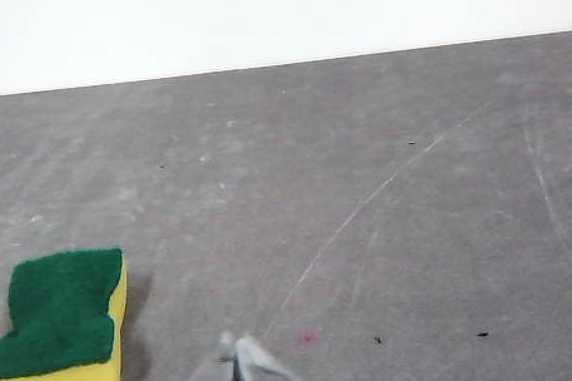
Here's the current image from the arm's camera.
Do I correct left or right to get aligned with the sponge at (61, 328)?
left
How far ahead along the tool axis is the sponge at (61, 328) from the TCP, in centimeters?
14.2
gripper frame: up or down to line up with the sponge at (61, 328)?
down
